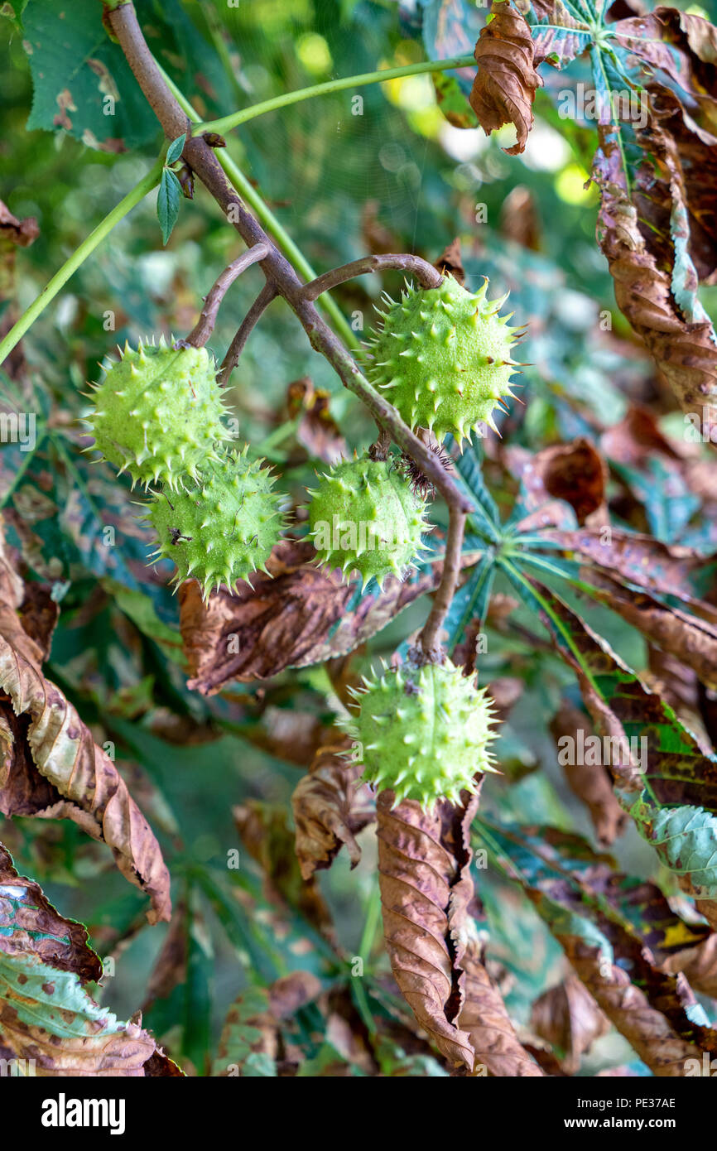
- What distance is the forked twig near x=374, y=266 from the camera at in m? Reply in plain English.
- The depth at the forked twig near x=374, y=266 is 0.376 metres.
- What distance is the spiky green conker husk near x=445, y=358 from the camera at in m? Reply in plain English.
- The depth at the spiky green conker husk near x=445, y=358 is 0.376 metres.
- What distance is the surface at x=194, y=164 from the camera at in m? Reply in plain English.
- The depth at the surface at x=194, y=164 is 0.400 metres.
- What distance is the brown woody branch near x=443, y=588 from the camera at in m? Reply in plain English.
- The depth at the brown woody branch near x=443, y=588 is 0.390 metres.
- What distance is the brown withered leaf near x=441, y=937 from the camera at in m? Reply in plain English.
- The depth at the brown withered leaf near x=441, y=937 is 0.405 metres.
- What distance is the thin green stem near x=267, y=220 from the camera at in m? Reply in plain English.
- The depth at the thin green stem near x=267, y=220 is 0.424 metres.
